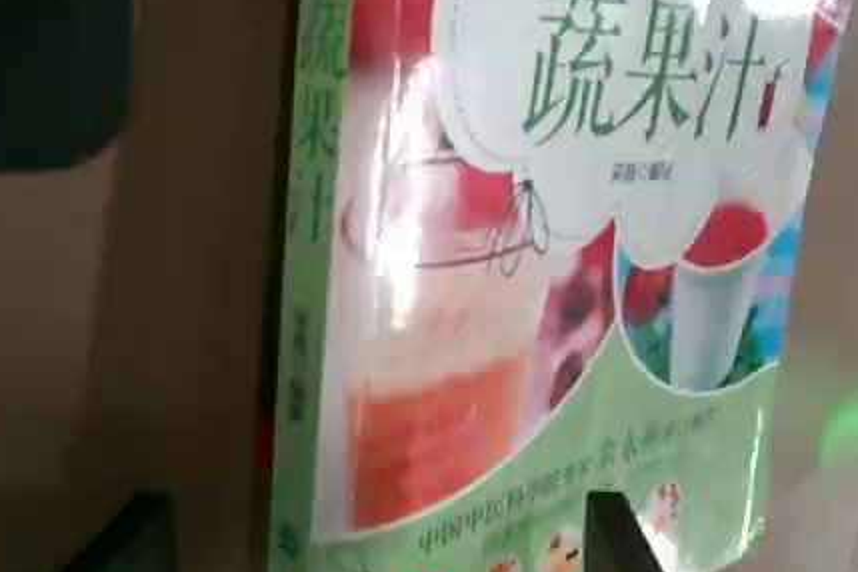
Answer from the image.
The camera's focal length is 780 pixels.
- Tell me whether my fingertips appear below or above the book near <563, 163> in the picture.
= below
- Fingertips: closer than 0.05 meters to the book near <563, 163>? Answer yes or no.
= no
